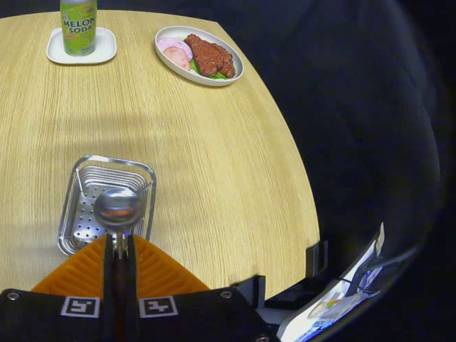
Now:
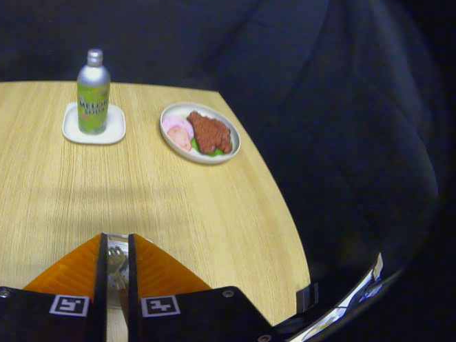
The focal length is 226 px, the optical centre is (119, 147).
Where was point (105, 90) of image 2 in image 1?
[91, 8]
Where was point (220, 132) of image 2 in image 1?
[221, 55]
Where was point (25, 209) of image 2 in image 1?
[6, 140]
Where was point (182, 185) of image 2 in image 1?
[181, 108]
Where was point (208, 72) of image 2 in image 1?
[206, 5]
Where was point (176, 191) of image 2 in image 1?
[175, 114]
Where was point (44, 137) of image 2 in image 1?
[26, 64]
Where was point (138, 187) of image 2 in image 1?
[132, 108]
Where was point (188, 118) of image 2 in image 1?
[185, 41]
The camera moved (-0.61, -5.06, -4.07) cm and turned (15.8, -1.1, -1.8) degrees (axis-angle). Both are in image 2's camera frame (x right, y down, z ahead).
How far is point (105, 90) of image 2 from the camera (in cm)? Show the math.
Match in image 1: (91, 8)
Lens distortion: too large to triangulate
Estimated depth ≈ 39.4 cm
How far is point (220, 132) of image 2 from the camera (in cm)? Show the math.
Match in image 1: (221, 55)
Lens distortion: too large to triangulate
Estimated depth ≈ 45.7 cm
